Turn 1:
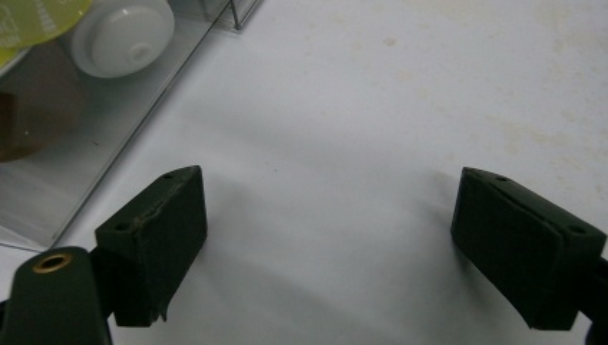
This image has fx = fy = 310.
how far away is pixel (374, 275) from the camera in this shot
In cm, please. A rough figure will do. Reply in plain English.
Maybe 10cm.
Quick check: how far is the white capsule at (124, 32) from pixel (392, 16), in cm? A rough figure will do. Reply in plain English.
~12cm
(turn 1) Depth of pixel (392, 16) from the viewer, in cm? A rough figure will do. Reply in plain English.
About 15cm.
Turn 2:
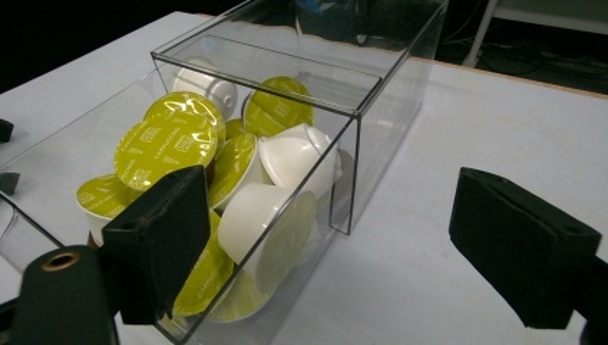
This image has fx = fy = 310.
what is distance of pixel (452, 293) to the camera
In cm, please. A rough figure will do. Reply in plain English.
Close to 20cm.
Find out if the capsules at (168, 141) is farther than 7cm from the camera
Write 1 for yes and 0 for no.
1
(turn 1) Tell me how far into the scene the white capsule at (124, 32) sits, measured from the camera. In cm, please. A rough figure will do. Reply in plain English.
It's roughly 10cm from the lens.
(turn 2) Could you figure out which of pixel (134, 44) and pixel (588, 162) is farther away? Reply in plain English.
Pixel (134, 44) is the farther one.
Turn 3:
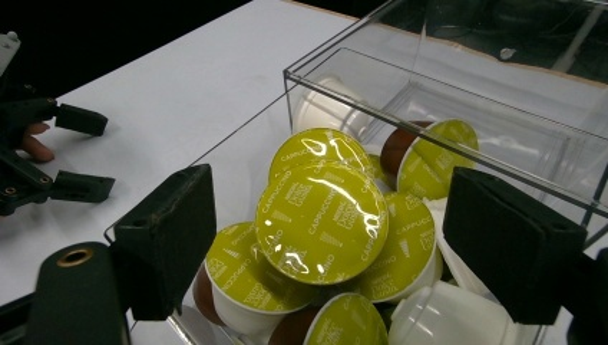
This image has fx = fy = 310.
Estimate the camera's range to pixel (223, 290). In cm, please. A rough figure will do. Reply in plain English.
The depth is 12cm.
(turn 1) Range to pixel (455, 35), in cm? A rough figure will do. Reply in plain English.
14cm, roughly.
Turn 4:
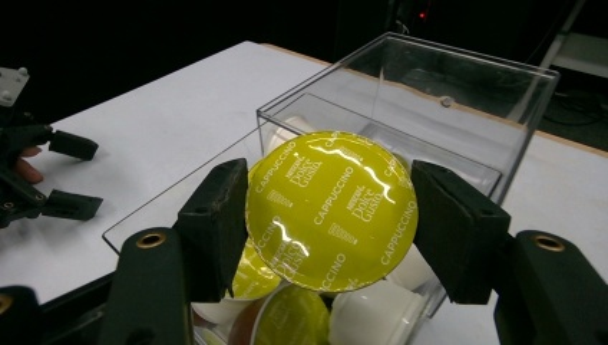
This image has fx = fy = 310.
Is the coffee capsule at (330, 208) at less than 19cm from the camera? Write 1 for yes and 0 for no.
1
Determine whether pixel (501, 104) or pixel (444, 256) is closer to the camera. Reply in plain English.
It looks like pixel (444, 256) is nearer.
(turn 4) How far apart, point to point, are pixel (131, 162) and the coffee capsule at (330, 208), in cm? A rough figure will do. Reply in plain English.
Straight line: 33cm.
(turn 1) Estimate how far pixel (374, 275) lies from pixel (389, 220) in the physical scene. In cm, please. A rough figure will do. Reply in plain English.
About 2cm, straight-line.
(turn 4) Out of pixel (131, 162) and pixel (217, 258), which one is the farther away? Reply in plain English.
Pixel (131, 162) lies farther out.
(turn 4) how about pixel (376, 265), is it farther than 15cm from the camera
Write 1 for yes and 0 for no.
0
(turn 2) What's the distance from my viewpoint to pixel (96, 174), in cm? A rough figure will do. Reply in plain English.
It's 20cm away.
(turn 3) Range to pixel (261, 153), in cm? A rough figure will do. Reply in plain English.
Looks like 18cm.
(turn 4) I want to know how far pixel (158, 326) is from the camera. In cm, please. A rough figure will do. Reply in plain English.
Its depth is about 5cm.
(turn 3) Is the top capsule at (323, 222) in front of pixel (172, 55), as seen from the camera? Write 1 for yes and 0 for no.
1
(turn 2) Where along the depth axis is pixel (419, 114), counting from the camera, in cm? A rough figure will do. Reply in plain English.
Roughly 33cm.
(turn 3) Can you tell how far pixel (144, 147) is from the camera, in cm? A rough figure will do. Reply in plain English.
The depth is 31cm.
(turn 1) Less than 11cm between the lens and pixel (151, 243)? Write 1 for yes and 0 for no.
1
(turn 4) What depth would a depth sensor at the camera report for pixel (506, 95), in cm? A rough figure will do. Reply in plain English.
It's roughly 28cm from the lens.
